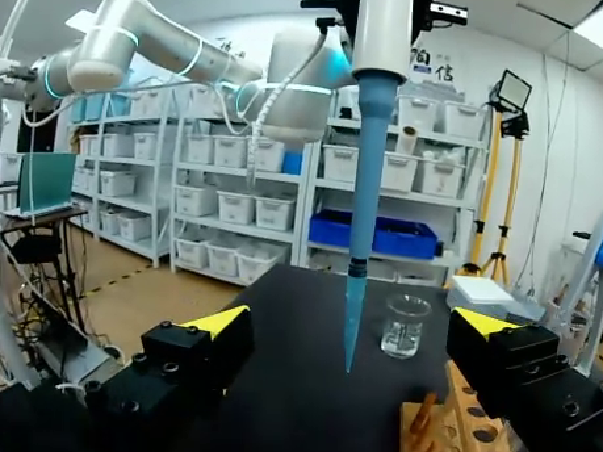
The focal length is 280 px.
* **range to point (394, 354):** 0.36 metres
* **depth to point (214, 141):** 2.09 metres
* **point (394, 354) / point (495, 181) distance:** 2.21 metres
